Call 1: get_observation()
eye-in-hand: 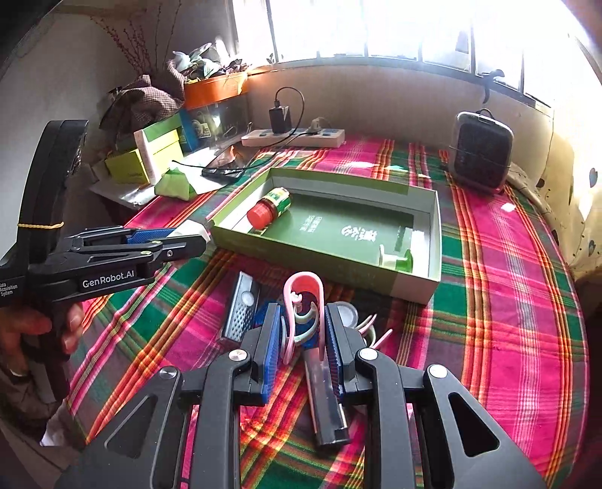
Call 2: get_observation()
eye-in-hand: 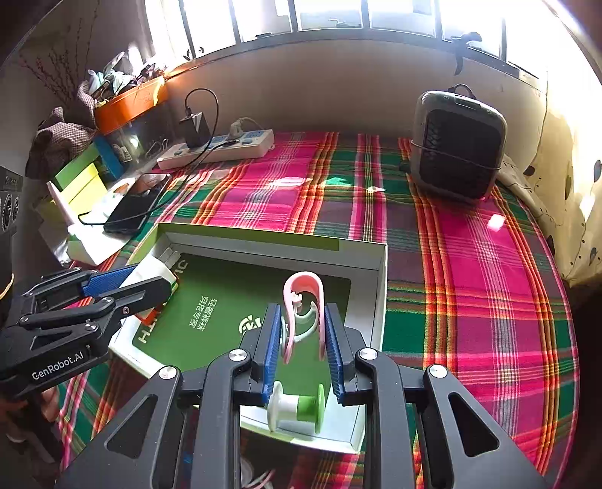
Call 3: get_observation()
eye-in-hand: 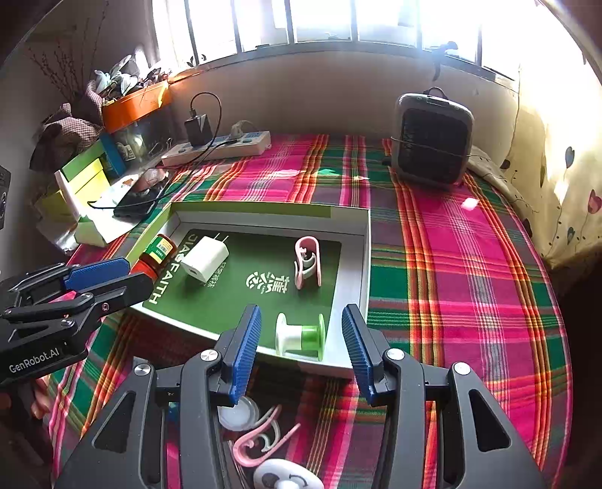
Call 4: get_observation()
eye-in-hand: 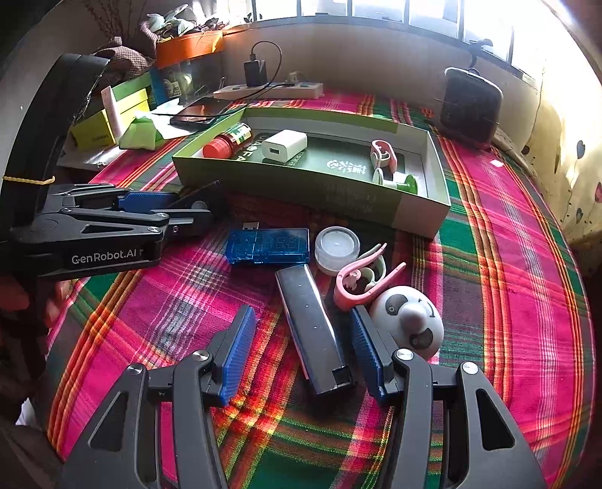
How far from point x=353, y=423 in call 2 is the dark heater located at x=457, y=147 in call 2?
Approximately 280 mm.
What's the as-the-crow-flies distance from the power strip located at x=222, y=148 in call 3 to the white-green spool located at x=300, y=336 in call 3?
About 398 mm, straight-line.
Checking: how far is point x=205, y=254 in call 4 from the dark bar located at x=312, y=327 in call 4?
Roughly 93 mm.
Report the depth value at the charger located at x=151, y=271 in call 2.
Roughly 141 mm from the viewpoint.
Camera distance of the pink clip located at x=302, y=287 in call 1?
The camera is 126 mm from the pink clip located at x=302, y=287 in call 1.
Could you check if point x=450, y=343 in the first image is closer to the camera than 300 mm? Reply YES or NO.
YES
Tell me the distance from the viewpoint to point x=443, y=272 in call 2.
185 mm or so.
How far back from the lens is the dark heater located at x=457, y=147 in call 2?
It's 194 mm away.
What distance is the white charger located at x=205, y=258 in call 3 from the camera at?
Estimated at 205 mm.
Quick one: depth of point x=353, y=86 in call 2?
About 351 mm from the camera.
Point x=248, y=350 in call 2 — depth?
It's 80 mm away.
